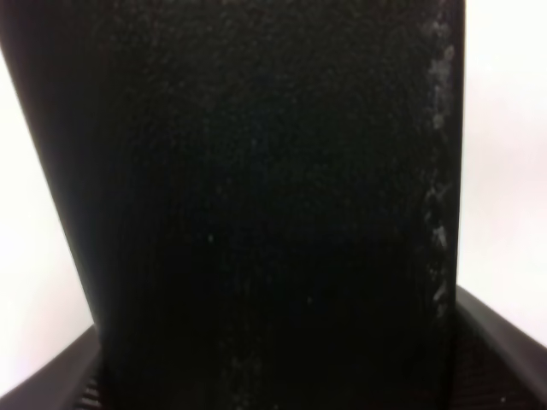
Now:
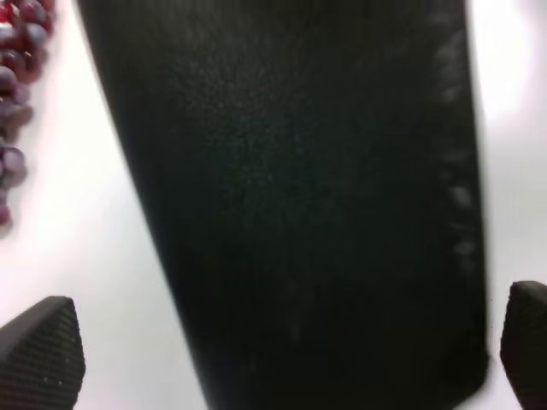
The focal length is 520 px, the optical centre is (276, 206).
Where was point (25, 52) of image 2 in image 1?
out of view
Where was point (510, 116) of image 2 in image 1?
[535, 19]
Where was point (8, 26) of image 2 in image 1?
out of view
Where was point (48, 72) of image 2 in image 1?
out of view
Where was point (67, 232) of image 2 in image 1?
[14, 112]
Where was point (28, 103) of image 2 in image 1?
out of view
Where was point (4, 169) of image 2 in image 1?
out of view
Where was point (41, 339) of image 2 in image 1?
on the gripper
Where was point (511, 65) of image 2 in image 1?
out of view
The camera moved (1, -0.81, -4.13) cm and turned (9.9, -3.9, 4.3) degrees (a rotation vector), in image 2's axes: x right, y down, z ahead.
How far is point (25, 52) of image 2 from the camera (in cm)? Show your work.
In image 1: out of view, so can't triangulate
Estimated depth ~ 43.9 cm
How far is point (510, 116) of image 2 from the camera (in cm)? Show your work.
In image 1: (535, 19)
Lens distortion: small
With the camera's turn undone = (535, 19) rotated by (-9.9, 3.9, -4.3) degrees = (555, 91)
Disparity in x = 555 - 510 = 45 px
Pixels from centre = 555 - 276 = 279 px
Depth = (focal length * move right - pixels from centre * move ahead) / disparity = (520 * 1 - 279 * (-4.13)) / 45 = (520 - (-1152.27)) / 45 = 1672.27 / 45 = 37.2 cm
